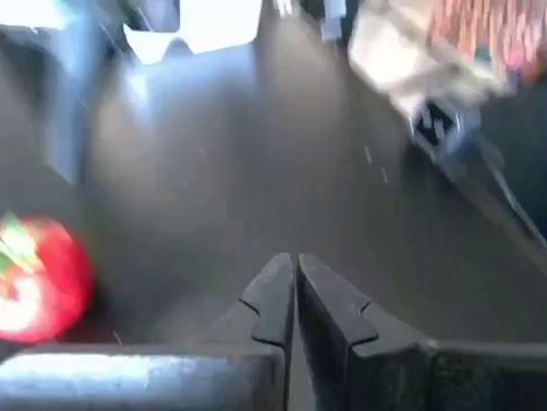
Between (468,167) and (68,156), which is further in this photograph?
(468,167)

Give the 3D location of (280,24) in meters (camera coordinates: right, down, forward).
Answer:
(0.009, -0.239, 0.489)

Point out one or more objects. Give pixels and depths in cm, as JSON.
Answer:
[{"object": "tomato", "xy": [19, 280], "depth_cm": 19.3}]

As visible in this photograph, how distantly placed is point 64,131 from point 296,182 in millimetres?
192

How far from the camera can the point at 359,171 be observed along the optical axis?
1.103ft

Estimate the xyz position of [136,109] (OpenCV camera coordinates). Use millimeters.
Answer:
(-139, -97, 369)

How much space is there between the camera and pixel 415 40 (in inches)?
87.05

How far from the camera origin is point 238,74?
0.415 m

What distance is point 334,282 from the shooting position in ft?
0.276

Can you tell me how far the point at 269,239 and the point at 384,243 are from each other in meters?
0.090

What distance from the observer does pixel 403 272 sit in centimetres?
27.6

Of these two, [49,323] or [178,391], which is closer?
[178,391]

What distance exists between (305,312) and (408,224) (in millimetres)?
241

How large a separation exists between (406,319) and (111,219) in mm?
231

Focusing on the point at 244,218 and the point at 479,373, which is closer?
the point at 479,373

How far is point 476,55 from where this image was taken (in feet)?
6.466

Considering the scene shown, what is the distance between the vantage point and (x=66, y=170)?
7.29 inches

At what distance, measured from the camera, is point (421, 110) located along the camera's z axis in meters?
0.352
